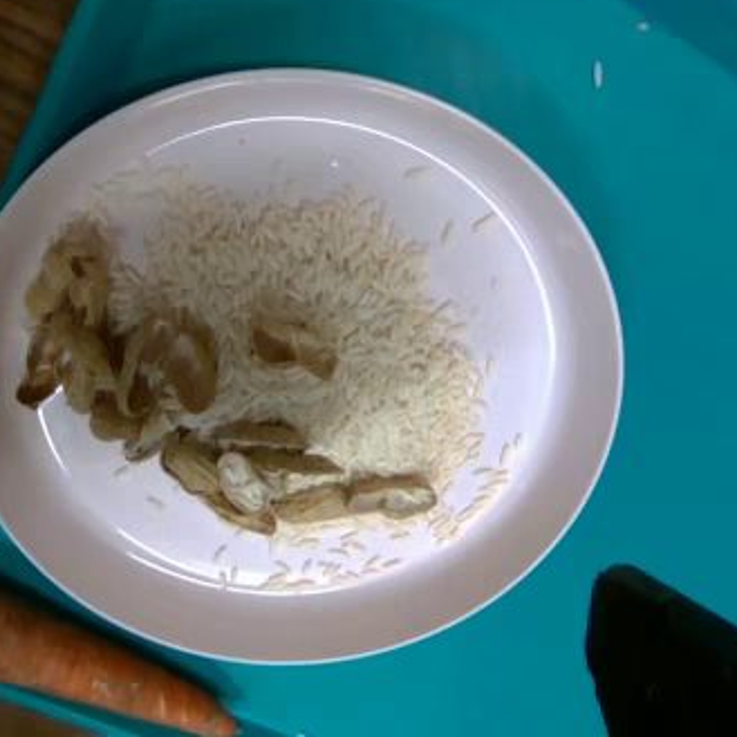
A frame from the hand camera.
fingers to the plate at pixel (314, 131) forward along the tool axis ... 12 centimetres
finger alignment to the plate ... 1 centimetre right and 4 centimetres up
